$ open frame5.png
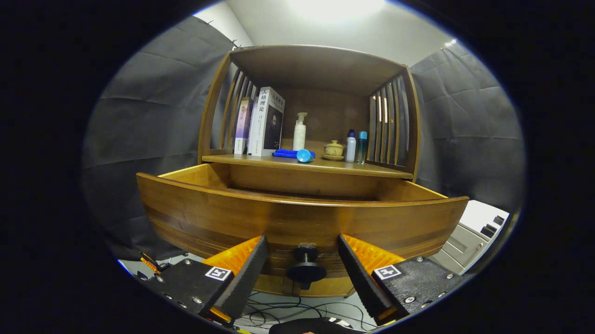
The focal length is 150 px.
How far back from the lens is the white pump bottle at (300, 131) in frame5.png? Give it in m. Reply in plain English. Looks like 0.533m.
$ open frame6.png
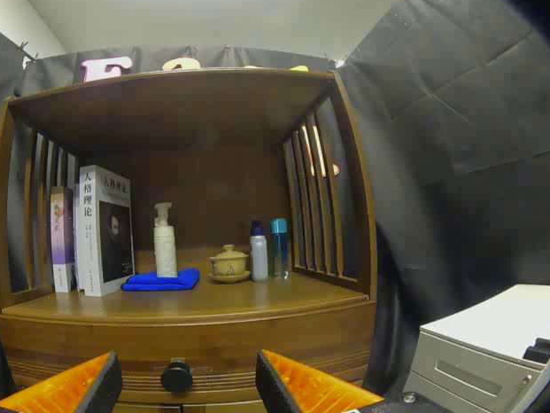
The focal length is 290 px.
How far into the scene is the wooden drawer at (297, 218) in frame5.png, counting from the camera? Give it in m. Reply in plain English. 0.137m or so.
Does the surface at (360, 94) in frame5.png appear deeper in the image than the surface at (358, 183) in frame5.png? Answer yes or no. Yes.
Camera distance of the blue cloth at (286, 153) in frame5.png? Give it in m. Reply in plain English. Around 0.505m.
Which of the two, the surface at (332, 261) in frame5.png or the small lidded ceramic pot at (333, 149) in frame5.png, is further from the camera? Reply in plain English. It's the small lidded ceramic pot at (333, 149) in frame5.png.
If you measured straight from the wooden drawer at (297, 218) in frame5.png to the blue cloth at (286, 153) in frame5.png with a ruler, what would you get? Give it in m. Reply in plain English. They're about 0.391m apart.
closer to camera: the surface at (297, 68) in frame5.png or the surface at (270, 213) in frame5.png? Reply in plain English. I'd say the surface at (270, 213) in frame5.png.
